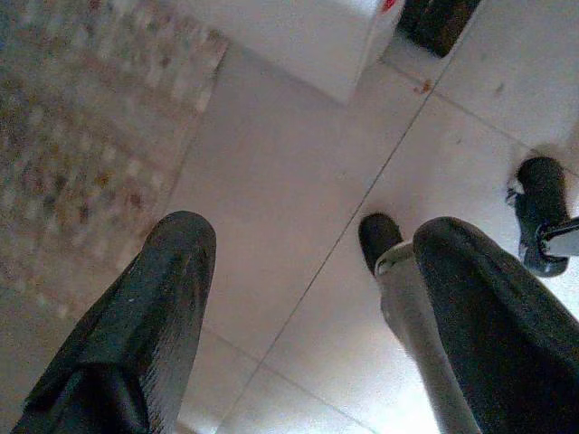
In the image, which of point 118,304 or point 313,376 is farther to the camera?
point 313,376

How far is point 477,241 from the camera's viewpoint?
8.0cm

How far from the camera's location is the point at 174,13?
594 mm

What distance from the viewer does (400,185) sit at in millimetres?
608

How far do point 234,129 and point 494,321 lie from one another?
592 mm

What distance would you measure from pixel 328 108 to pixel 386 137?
0.105m

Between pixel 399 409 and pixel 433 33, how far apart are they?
63.9cm

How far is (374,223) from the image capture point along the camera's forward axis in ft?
1.983

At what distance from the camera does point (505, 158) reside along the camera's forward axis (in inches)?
22.99

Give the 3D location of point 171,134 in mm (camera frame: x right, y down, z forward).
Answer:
(-207, -138, 633)

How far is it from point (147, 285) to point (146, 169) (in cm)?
63.5

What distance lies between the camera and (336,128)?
602mm

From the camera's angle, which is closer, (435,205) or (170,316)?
(170,316)

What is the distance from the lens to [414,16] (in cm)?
52.5

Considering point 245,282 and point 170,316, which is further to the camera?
point 245,282

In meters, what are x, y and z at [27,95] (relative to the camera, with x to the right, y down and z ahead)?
(-0.471, -0.212, 0.654)

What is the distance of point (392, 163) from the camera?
0.603m

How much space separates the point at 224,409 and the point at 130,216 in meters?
0.412

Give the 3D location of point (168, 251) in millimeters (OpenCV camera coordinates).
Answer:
(-25, 8, 76)

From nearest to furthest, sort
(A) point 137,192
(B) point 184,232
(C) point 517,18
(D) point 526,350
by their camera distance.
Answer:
(D) point 526,350 < (B) point 184,232 < (C) point 517,18 < (A) point 137,192

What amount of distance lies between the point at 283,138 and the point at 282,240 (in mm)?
175

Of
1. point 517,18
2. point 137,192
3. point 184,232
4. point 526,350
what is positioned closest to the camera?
point 526,350

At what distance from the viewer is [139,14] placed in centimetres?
60.3
